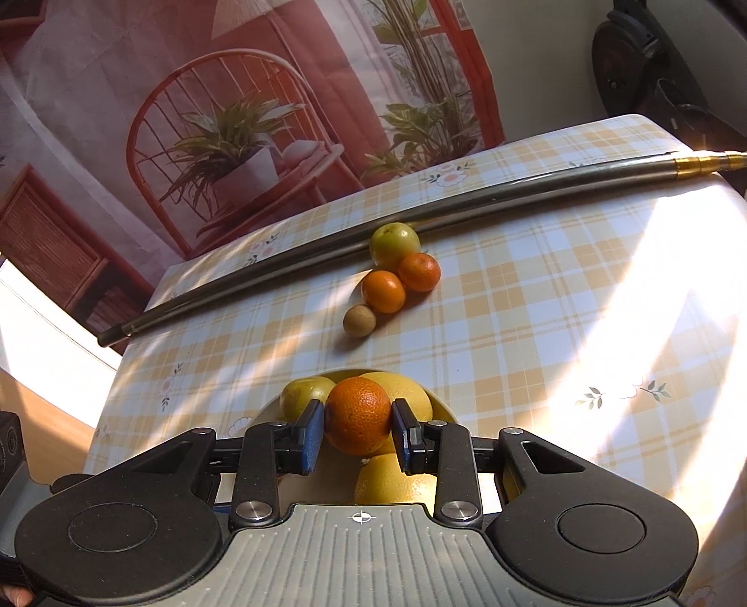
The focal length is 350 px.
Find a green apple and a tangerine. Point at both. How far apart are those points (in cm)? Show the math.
Green apple: at (392, 241), depth ≈ 30.4 cm
Tangerine: at (382, 289), depth ≈ 28.7 cm
Difference across the image ≈ 4.7 cm
Depth difference = 30.4 − 28.7 = 1.7 cm
Total distance = √(difference across the image² + depth difference²) = √(4.7² + 1.7²) = 5.0 cm
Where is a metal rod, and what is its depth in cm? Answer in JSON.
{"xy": [631, 173], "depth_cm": 24.1}
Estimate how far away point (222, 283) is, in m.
0.432
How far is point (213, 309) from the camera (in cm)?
45.5
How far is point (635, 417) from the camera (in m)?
0.162
